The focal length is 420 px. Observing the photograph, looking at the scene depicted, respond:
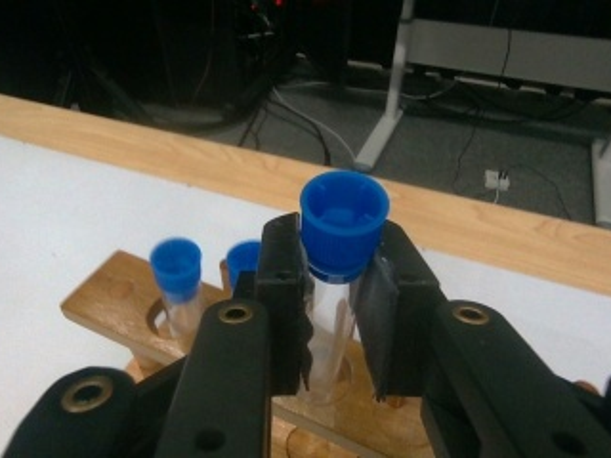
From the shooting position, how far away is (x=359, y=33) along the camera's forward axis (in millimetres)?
1994

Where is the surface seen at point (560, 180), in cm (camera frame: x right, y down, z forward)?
(86.1, -16.5, 143.6)

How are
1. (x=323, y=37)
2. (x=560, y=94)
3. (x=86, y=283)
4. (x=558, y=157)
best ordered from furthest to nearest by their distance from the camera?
(x=560, y=94), (x=323, y=37), (x=558, y=157), (x=86, y=283)

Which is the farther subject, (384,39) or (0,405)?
(384,39)

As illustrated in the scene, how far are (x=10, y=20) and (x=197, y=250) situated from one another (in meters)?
1.50

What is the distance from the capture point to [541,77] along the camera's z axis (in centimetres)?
142.9

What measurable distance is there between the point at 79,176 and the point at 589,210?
145.3 centimetres

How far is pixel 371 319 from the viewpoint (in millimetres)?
87

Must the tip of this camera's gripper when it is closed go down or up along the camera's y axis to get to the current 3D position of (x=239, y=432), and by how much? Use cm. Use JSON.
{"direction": "down", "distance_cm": 1.7}

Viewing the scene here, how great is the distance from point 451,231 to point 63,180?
13.49 inches

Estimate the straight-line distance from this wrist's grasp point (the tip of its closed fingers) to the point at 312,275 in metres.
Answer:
0.03

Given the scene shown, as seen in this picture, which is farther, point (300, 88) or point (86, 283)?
point (300, 88)

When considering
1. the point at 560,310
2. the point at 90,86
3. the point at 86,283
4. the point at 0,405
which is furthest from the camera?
the point at 90,86

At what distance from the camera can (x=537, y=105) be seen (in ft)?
5.89

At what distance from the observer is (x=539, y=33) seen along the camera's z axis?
1.34 metres

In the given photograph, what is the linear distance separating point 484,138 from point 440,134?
16.5 centimetres

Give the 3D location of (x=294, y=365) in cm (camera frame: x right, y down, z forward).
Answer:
(-0.2, 2.7, 8.2)

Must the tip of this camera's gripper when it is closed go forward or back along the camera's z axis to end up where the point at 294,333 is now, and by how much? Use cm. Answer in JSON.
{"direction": "back", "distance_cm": 3.4}

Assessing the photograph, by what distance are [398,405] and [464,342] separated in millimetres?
83

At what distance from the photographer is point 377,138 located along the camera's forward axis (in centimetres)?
155.9

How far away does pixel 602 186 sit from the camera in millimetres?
1379

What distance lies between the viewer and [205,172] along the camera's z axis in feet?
1.34

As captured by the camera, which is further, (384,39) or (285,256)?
(384,39)

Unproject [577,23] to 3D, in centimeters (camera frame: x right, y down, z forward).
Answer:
(96.3, -72.8, 150.3)

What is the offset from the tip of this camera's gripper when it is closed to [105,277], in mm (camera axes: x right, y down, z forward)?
(-89, 14, 59)

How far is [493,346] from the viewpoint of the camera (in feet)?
0.21

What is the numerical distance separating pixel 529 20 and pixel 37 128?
1.69 m
